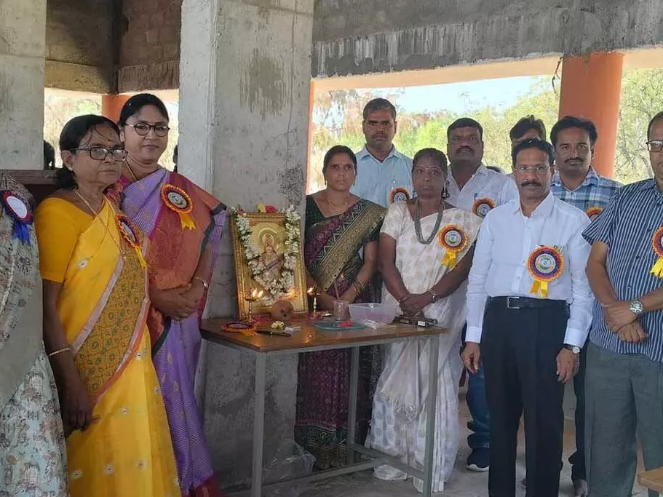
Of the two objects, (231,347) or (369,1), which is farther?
(369,1)

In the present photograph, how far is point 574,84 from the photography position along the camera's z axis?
19.4ft

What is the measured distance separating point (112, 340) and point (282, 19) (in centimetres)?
208

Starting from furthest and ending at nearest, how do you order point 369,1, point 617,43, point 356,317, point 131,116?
point 369,1
point 617,43
point 356,317
point 131,116

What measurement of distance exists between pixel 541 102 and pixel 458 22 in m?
9.64

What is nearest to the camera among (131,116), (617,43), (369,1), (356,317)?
(131,116)

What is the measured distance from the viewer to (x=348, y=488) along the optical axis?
13.3 ft

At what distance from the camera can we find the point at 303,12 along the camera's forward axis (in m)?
4.10

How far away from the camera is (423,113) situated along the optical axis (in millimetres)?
17076

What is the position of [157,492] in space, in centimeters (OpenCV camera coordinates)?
(-65, 90, 279)

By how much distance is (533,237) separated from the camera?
3.57 m

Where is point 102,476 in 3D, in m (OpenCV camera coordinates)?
(-0.82, 0.81, 2.68)

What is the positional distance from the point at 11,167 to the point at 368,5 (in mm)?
3731

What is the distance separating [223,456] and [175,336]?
38.9 inches

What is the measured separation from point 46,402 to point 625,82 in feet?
45.7

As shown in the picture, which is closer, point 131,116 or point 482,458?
point 131,116

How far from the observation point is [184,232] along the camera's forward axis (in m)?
3.31

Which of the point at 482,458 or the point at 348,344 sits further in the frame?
the point at 482,458

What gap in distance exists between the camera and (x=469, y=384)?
4720 millimetres

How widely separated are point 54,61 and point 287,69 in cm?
815

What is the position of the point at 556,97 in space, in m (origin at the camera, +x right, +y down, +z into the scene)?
(4.20, -2.81, 14.19)

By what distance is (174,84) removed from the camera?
1053cm

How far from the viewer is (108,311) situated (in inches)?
107
